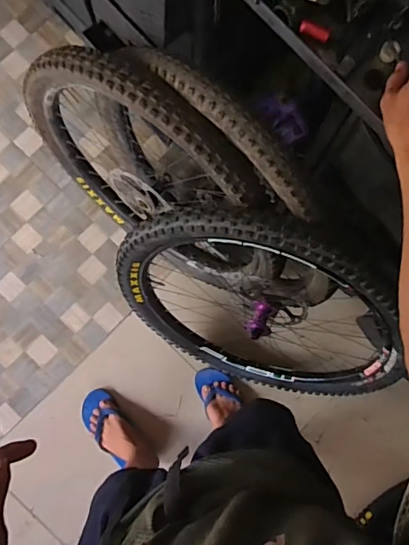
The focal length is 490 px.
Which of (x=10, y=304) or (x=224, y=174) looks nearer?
(x=224, y=174)

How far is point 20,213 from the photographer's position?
4.828 feet

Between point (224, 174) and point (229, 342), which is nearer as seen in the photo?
point (224, 174)

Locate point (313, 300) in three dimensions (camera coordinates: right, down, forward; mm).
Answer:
(246, 63, 1071)

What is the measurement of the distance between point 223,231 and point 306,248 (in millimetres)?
150

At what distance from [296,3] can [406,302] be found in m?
0.39

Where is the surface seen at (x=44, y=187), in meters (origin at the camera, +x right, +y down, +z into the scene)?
(-0.450, -0.241, 1.471)

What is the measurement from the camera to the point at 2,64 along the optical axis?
148.0 cm

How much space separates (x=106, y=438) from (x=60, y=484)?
0.21 m

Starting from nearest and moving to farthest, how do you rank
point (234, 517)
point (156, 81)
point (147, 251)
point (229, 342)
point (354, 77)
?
1. point (234, 517)
2. point (354, 77)
3. point (156, 81)
4. point (147, 251)
5. point (229, 342)

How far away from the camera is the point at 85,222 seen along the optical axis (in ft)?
4.73

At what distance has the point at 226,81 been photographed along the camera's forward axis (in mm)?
1245

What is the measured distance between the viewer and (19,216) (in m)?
1.47

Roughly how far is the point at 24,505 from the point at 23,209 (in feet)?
2.72

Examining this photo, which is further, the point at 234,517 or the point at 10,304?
the point at 10,304

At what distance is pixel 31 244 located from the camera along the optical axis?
1.46 m

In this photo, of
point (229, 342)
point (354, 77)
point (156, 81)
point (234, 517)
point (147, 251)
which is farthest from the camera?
point (229, 342)

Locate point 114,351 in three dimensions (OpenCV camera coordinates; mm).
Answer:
(-249, 226, 1422)

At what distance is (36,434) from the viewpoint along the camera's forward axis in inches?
55.83

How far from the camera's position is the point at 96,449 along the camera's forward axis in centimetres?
142.2

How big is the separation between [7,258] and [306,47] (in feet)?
3.62

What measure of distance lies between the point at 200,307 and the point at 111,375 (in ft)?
1.16

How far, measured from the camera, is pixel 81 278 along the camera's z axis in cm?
144.2
